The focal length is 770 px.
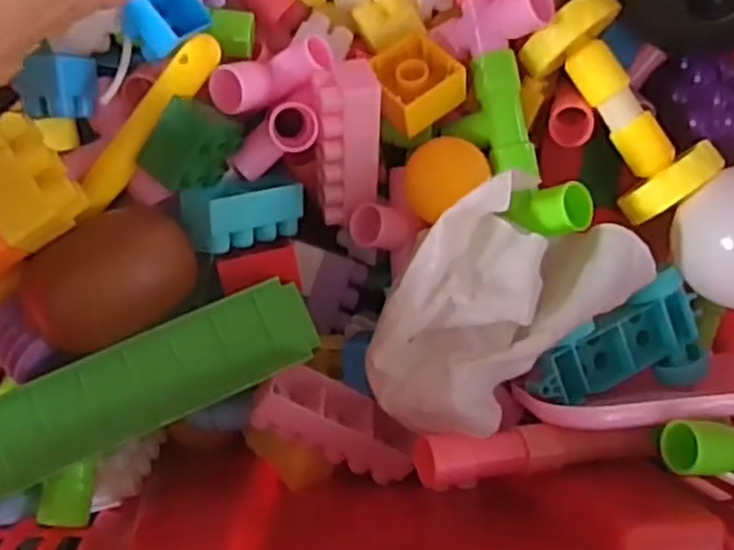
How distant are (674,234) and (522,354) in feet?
0.306

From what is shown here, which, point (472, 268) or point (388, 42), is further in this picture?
point (388, 42)

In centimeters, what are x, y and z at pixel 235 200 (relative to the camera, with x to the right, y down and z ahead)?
(-5.3, -3.0, 30.8)

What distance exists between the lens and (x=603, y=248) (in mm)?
300

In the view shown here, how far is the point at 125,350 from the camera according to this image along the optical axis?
0.296m

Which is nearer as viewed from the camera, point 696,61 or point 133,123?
point 133,123

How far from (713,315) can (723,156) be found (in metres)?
0.079

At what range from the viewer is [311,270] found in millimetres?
347

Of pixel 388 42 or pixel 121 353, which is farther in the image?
pixel 388 42

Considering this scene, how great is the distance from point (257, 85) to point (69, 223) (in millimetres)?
89

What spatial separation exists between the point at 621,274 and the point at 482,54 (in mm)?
106

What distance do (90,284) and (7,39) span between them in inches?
4.43

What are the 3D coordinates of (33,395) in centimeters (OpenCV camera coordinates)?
(-12.5, 4.5, 28.8)

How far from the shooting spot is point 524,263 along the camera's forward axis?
0.939ft

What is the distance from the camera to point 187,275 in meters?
0.304

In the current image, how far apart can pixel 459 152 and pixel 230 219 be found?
0.098m

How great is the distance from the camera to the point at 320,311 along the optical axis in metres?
0.351

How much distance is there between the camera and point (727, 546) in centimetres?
24.1

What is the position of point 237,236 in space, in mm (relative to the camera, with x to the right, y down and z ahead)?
(-53, -15, 313)

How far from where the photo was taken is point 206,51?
0.985 ft

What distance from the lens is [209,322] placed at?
0.303 metres
